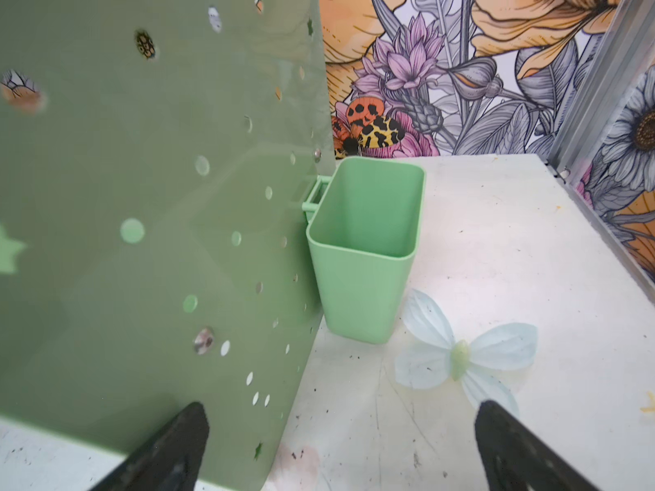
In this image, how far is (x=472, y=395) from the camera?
0.612 ft

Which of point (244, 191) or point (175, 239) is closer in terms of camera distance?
point (175, 239)

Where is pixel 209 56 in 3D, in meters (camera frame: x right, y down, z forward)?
(-0.038, -0.058, 0.096)

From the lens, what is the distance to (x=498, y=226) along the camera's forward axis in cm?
29.7

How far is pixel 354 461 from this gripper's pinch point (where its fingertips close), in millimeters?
108

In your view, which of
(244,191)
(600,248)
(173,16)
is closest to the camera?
(173,16)

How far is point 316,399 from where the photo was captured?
0.646 ft

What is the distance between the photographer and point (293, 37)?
0.148 m

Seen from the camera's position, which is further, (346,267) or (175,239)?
(346,267)

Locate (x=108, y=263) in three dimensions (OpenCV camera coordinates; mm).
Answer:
(-52, 4, 68)

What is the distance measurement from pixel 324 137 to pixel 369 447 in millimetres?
198

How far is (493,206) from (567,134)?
0.184 meters

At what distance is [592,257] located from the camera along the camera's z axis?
25.6 centimetres

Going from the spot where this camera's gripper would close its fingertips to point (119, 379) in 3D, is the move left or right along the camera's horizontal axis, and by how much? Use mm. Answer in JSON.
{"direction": "left", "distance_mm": 57}

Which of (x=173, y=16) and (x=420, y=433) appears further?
(x=420, y=433)

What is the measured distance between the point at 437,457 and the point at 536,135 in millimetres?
436

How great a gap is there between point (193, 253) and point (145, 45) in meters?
0.054

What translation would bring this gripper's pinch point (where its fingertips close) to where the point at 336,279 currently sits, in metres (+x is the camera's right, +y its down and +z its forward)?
(0.002, -0.036, 0.073)

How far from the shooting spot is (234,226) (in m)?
0.114

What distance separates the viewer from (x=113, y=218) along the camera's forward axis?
2.73 inches

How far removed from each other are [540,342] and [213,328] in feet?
0.783

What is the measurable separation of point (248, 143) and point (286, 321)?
9.8 centimetres

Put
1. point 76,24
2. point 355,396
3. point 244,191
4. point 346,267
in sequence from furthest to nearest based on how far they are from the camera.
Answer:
1. point 355,396
2. point 346,267
3. point 244,191
4. point 76,24

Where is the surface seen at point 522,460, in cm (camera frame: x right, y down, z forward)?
(5.0, 5.1, 6.5)

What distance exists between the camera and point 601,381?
0.183 metres

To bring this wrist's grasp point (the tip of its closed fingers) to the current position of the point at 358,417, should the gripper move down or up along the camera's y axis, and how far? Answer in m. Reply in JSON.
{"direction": "down", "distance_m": 0.057}

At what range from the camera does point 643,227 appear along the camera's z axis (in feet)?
0.971
